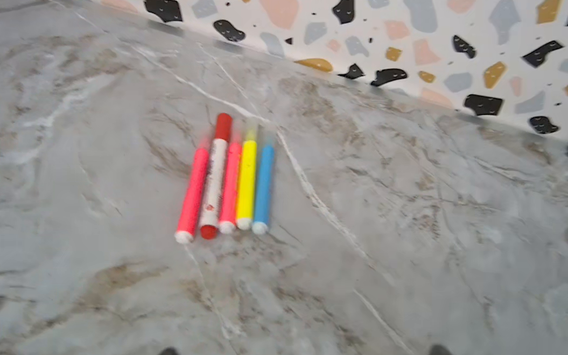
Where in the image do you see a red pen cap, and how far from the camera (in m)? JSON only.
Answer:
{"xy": [223, 126], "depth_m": 0.408}

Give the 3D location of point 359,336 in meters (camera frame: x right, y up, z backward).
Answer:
(0.065, -0.126, -0.315)

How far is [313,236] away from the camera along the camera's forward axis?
362 mm

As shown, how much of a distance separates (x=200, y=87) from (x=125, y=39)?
0.127 meters

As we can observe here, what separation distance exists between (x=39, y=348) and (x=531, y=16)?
1.954ft

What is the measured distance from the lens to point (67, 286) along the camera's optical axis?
0.303 meters

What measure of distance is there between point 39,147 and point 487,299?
1.519 ft

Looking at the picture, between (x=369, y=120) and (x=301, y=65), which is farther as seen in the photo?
(x=301, y=65)

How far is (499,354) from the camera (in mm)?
324

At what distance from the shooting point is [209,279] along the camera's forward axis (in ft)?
1.059

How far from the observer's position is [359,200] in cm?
39.7

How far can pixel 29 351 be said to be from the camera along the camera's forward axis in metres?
0.275

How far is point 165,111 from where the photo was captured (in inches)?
16.74

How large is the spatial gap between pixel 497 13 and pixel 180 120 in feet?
1.358

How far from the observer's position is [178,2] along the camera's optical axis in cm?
52.6

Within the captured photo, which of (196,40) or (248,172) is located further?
(196,40)

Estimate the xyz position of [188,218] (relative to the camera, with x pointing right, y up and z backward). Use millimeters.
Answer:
(-86, -34, -337)

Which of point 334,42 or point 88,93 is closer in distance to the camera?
point 88,93
